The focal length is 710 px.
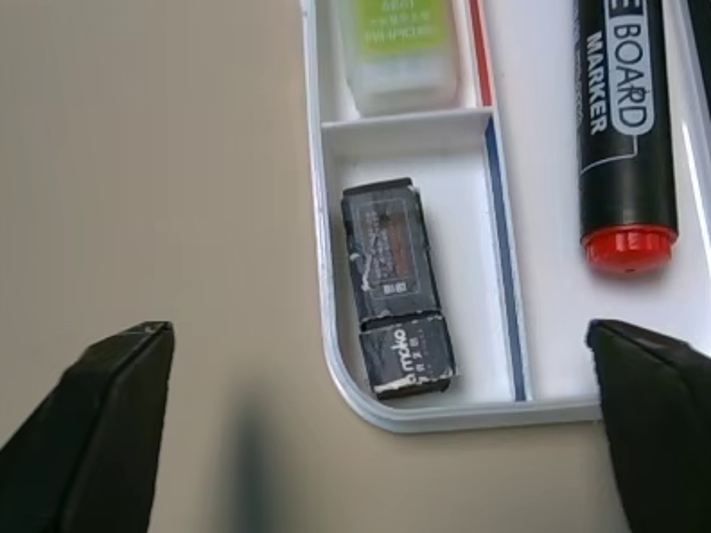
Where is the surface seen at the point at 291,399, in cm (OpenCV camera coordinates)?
(-1.4, 2.8, 14.7)

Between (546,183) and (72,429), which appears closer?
(72,429)

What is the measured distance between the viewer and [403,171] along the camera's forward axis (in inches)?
6.20

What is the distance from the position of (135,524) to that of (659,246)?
106 mm

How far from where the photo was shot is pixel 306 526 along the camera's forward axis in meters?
0.140

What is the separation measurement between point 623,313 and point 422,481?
5.3 cm

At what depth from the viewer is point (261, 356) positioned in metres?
0.150

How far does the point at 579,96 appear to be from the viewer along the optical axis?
15.2 cm

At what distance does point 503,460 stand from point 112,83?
0.409 ft

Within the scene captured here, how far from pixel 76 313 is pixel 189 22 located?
75 millimetres

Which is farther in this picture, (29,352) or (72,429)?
(29,352)

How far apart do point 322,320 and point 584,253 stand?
0.057 metres

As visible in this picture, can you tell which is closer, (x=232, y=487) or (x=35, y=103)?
(x=232, y=487)

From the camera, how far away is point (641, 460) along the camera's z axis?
0.101 meters

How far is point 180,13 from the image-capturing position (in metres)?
0.174

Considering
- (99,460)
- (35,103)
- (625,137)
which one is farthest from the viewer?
(35,103)

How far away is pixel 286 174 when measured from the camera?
161 millimetres

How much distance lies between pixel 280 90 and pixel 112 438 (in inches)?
3.98

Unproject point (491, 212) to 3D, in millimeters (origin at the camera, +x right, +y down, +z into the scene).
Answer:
(29, -11, 155)

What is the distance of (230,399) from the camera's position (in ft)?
0.485

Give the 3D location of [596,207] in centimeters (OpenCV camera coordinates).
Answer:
(4.7, -1.1, 14.2)

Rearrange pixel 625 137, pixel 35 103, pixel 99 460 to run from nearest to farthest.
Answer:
pixel 99 460 → pixel 625 137 → pixel 35 103

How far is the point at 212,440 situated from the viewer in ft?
0.477
